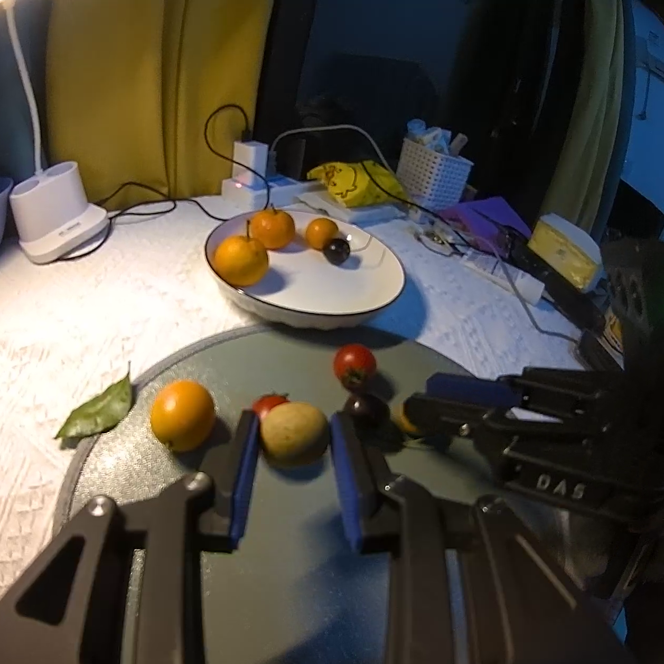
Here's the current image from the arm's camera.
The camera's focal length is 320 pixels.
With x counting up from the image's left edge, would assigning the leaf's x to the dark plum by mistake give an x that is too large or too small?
too small
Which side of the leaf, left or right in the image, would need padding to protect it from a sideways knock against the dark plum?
right
